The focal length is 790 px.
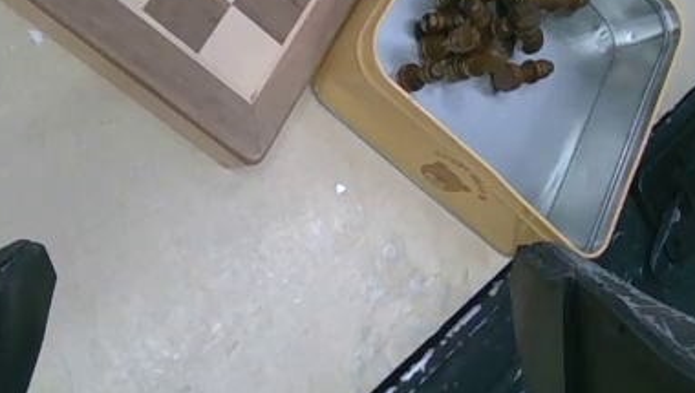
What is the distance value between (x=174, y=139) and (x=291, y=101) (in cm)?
5.7

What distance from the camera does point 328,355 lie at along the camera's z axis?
39.9 centimetres

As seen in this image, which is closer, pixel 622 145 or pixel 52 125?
pixel 52 125

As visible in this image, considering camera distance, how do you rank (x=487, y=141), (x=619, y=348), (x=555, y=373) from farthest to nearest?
(x=487, y=141) > (x=555, y=373) > (x=619, y=348)

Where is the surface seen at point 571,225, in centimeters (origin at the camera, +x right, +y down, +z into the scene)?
(12.9, 1.6, 46.1)

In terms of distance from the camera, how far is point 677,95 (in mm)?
572

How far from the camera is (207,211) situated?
0.37 metres

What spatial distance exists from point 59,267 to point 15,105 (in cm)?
7.0

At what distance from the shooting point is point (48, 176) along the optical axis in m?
0.33

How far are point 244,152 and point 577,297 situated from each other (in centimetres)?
24.7

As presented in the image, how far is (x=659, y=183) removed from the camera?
1.769 feet

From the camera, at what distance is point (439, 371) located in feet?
1.42

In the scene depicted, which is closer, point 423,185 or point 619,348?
point 619,348

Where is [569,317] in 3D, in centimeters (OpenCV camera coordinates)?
(3.4, 1.8, 12.3)

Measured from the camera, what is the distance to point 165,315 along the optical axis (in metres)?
0.35

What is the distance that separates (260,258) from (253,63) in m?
0.09

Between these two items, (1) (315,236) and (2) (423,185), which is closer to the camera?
(1) (315,236)

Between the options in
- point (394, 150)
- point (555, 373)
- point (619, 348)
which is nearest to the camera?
point (619, 348)

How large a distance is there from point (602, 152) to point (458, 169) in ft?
0.42

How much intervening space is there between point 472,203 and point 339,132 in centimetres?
8.2

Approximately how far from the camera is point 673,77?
1.873ft

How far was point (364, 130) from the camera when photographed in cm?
40.6

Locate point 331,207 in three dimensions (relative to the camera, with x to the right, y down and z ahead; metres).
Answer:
(-0.008, 0.005, 0.405)
